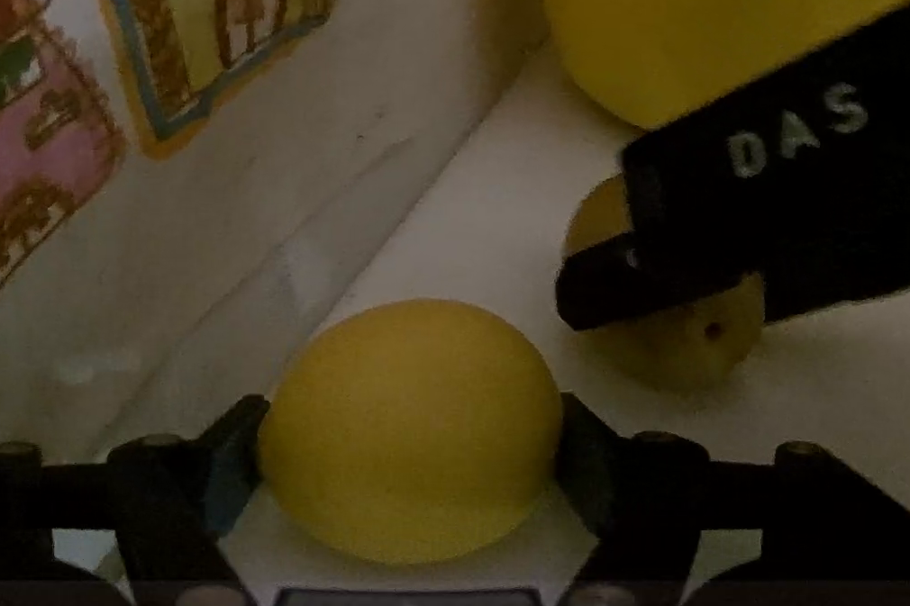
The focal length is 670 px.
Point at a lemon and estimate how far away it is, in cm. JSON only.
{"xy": [413, 429], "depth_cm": 11.5}
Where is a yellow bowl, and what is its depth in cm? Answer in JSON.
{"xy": [653, 35], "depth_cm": 22.1}
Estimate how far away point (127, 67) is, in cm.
10.3
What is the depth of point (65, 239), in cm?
9.6
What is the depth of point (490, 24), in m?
0.301
